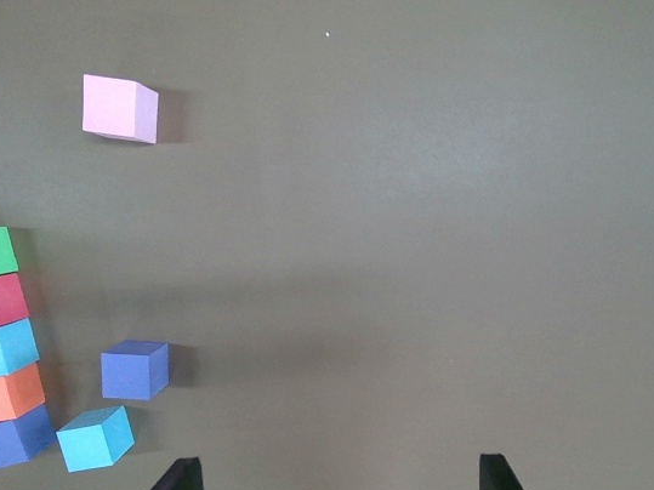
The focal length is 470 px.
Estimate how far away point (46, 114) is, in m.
0.589
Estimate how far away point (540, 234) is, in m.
0.624
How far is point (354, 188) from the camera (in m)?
0.610
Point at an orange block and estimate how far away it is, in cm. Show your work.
Pixel: (12, 394)
Edges: (3, 376), (17, 418)
Apparent size = √((17 − 3)² + (418 − 376)²) = 44 px
Physical size ≈ 5.8 cm
Distance from the camera = focal length × physical size / apparent size = 470 × 5.8 / 44 = 62.0 cm
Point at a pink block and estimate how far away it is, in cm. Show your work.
Pixel: (120, 108)
Edges: (116, 137), (123, 81)
Apparent size = √((123 − 116)² + (137 − 81)²) = 56 px
Physical size ≈ 6.3 cm
Distance from the camera = focal length × physical size / apparent size = 470 × 6.3 / 56 = 52.9 cm
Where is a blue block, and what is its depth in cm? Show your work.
Pixel: (94, 442)
Edges: (87, 411), (104, 466)
Apparent size = √((104 − 87)² + (466 − 411)²) = 58 px
Physical size ≈ 7.9 cm
Distance from the camera = focal length × physical size / apparent size = 470 × 7.9 / 58 = 64.0 cm
